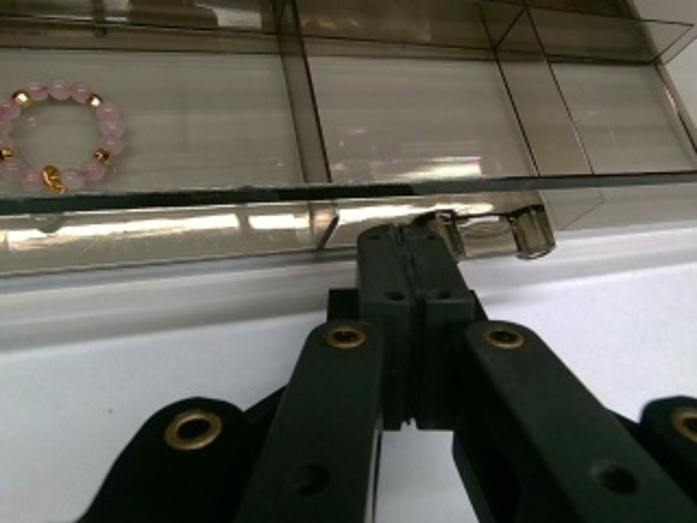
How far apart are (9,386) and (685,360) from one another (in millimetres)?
157

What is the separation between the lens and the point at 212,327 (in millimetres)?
99

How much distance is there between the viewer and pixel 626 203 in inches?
4.41

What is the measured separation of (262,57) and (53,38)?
0.050 meters

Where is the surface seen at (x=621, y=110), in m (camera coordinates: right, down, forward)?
(0.096, -0.053, 0.161)

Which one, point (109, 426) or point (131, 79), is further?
point (131, 79)

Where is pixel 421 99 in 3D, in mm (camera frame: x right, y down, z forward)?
(22, -48, 140)

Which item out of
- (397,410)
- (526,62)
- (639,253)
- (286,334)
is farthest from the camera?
(526,62)

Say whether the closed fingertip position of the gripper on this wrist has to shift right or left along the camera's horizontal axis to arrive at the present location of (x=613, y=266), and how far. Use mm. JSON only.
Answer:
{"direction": "right", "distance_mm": 60}

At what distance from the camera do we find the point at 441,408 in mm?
77

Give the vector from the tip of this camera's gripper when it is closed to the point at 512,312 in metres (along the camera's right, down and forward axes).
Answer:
(0.027, 0.006, 0.003)

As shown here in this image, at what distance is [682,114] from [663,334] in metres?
0.093

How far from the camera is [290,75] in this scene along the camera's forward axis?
0.421 feet

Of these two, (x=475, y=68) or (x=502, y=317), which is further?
(x=475, y=68)

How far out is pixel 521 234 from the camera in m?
0.104

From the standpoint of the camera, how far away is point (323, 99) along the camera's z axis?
130 mm

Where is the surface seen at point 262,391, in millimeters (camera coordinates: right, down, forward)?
(-17, 26, 96)

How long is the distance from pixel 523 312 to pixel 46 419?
103mm

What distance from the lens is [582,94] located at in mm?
159

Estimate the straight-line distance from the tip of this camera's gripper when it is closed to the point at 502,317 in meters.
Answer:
0.025

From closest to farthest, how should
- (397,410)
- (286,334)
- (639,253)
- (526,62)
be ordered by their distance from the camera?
(397,410) → (286,334) → (639,253) → (526,62)

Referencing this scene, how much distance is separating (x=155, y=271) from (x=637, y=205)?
0.114 meters

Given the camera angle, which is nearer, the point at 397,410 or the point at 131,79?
the point at 397,410

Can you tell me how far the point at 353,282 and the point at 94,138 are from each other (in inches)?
2.68

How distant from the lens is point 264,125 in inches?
4.83

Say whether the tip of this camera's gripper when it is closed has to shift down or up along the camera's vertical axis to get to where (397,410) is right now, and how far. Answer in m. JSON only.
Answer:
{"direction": "down", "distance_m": 0.018}

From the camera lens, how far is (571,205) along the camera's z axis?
10.5cm
